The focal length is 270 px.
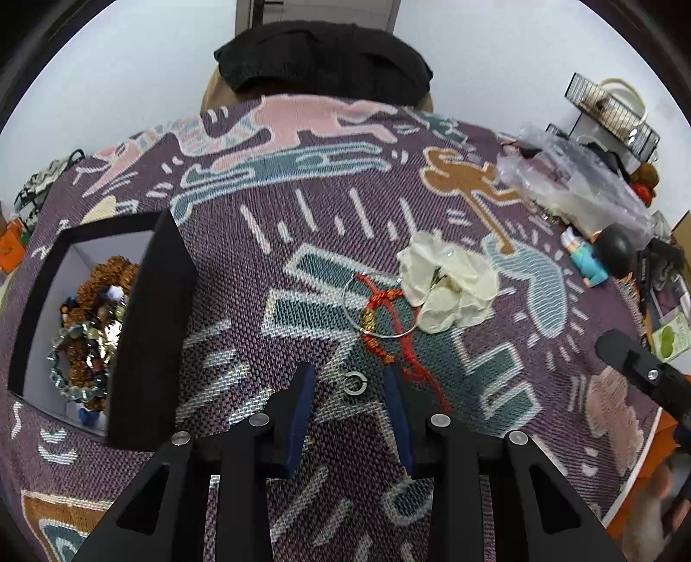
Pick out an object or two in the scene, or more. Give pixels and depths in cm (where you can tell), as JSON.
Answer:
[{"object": "small silver ring", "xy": [354, 383]}, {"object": "cream fabric flower", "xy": [449, 281], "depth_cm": 16.4}, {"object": "woven cloth", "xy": [242, 276], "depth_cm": 16.4}, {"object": "red cord bracelet", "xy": [388, 328]}]

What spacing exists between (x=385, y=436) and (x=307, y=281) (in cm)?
10.4

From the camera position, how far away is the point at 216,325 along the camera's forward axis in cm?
14.4

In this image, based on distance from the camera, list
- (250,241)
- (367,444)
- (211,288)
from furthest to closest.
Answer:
(250,241) → (211,288) → (367,444)

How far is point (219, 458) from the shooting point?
2.41 inches

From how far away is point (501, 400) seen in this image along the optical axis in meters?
0.143

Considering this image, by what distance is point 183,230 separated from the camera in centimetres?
17.8

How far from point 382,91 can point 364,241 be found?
1.466 feet

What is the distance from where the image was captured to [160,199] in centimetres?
19.3

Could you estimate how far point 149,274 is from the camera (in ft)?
0.315

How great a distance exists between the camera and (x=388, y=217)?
0.213 metres

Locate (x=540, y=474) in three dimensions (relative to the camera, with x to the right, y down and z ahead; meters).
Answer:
(0.053, 0.047, 0.046)

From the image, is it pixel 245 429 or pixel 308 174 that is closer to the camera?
pixel 245 429

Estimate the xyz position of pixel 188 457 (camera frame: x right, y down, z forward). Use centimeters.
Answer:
(-4.5, 4.5, 5.6)

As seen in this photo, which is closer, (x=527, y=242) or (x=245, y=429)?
(x=245, y=429)

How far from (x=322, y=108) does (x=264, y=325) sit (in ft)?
1.055

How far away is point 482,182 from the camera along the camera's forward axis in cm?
28.2

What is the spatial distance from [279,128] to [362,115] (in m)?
0.127
